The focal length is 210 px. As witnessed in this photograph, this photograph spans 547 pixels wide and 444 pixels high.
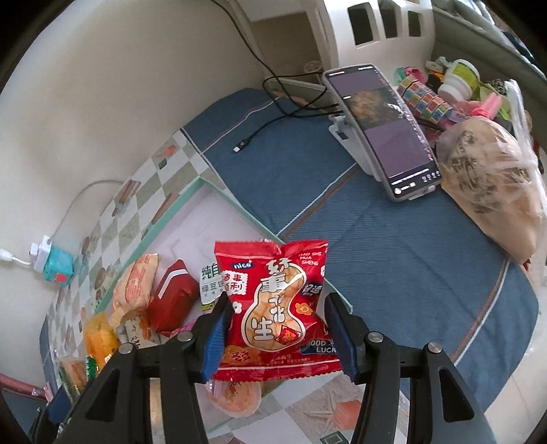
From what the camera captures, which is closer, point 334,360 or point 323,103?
point 334,360

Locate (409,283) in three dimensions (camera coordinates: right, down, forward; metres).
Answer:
(0.115, 0.038, 0.153)

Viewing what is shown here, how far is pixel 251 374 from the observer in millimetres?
94

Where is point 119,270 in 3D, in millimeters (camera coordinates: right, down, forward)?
(-259, 49, 272)

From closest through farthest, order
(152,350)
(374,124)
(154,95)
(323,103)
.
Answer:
1. (152,350)
2. (374,124)
3. (323,103)
4. (154,95)

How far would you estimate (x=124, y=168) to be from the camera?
0.374 metres

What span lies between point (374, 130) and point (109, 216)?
50.3 centimetres

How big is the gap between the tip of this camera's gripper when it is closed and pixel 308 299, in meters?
0.035

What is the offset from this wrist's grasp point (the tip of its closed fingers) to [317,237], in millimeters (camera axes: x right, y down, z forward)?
(37, -39, 68)

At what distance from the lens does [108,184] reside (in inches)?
14.53

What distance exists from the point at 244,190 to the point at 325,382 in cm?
22.4

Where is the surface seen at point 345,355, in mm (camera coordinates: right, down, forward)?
(28, 47, 75)

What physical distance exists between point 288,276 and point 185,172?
11.39 inches

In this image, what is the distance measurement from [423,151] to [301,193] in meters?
0.143

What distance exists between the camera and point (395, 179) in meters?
0.171

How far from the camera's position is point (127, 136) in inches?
13.06

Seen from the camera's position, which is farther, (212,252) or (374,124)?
(212,252)

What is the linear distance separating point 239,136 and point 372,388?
34.4 centimetres

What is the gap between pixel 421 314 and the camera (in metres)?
0.140

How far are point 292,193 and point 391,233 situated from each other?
11.3 centimetres

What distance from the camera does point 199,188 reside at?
0.249 metres

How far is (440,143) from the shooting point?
6.67 inches

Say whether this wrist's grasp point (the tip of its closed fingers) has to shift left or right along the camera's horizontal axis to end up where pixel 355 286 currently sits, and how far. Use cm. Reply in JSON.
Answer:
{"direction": "right", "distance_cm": 6.6}

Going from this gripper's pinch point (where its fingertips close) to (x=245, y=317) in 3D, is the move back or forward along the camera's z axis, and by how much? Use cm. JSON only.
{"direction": "back", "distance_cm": 3.7}

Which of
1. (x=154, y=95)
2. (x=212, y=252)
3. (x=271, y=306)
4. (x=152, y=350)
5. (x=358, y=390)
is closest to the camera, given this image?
(x=152, y=350)

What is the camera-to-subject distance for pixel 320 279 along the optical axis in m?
0.099

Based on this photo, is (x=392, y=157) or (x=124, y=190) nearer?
(x=392, y=157)
